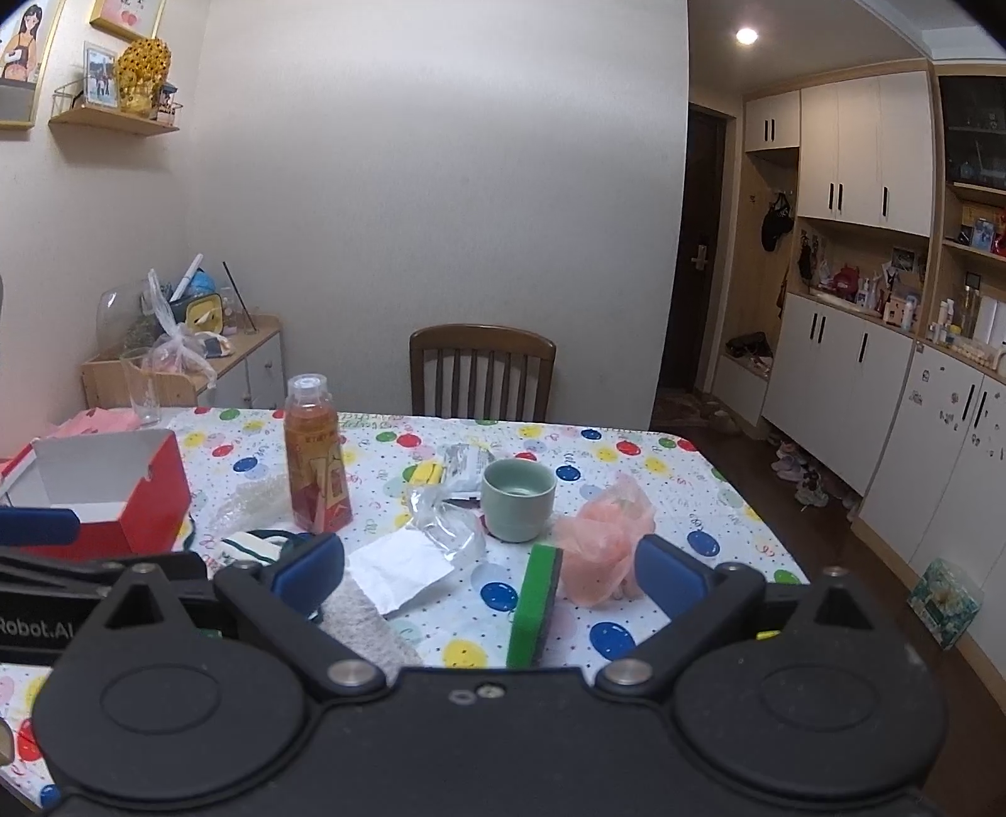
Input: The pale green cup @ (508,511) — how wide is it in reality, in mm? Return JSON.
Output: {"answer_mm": 83}
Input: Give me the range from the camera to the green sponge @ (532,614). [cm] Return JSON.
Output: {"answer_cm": 36.3}
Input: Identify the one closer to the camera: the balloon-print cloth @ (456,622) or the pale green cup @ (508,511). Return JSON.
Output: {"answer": "balloon-print cloth"}
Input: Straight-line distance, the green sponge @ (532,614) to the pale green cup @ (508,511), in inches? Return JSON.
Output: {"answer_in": 7.0}
